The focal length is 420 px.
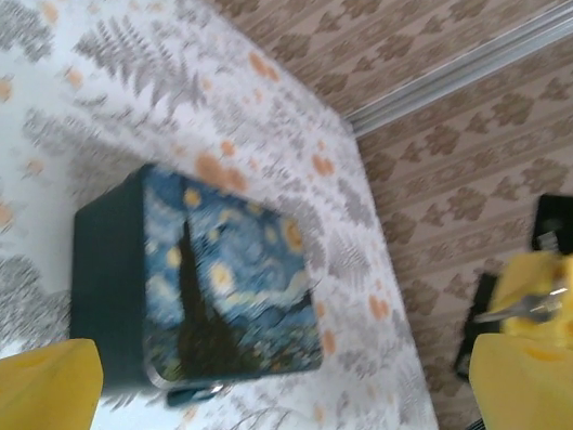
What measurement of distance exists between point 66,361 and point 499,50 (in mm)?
906

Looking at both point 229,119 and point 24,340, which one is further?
point 229,119

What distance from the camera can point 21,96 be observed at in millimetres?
277

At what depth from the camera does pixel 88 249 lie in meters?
0.26

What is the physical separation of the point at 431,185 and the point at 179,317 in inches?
27.94

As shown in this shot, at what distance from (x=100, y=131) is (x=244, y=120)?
0.746 feet

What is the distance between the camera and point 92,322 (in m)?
0.24

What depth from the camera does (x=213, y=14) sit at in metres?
0.56

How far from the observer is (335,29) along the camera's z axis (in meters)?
0.69

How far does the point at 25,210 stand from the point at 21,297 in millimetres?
54

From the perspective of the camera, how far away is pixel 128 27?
0.40m

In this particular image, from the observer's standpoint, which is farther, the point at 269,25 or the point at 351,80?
the point at 351,80

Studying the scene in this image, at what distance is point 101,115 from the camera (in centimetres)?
33.2

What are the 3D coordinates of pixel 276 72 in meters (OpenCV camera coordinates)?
(-0.016, -0.231, 0.674)

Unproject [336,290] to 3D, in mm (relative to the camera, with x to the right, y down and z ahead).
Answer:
(67, 101, 572)

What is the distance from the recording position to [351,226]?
27.56 inches

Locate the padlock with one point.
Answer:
(193, 393)

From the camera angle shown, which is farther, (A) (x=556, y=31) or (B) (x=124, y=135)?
(A) (x=556, y=31)
